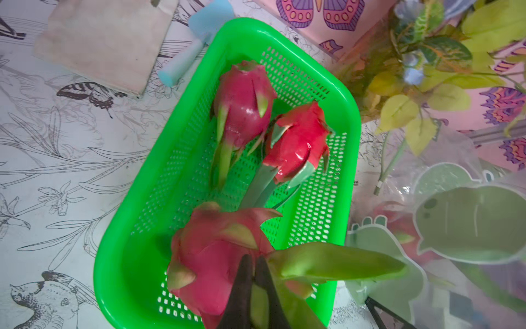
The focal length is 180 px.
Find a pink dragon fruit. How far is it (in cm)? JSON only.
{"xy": [245, 95], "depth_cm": 24.7}
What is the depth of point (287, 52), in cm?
28.7
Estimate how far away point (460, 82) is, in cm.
23.0
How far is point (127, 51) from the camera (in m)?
0.279
